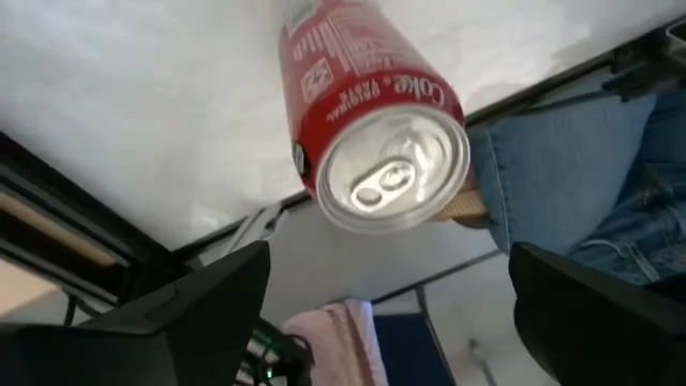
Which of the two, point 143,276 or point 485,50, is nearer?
point 485,50

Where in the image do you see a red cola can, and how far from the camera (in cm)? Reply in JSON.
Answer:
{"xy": [376, 139], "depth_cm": 11.1}

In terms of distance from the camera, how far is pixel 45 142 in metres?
0.200

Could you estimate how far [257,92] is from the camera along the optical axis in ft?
0.675

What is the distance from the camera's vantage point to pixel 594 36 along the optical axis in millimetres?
231

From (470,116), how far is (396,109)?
0.558ft

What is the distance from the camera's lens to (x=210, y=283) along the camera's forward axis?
7.6 centimetres

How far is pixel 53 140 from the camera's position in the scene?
20.0 centimetres

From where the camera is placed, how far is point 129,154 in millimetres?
216

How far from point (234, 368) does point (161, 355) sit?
3.0cm

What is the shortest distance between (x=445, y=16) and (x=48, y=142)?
0.798 feet

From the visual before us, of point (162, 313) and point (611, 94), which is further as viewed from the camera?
point (611, 94)

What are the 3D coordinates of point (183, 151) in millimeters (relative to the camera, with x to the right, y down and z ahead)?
(-105, -29, 223)

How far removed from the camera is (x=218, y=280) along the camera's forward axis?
0.078 m

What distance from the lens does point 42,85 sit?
0.590 ft

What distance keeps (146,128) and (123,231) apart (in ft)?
0.300

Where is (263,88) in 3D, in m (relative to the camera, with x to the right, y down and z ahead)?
(-0.049, -0.064, 0.205)

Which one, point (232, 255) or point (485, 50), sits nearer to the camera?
point (232, 255)
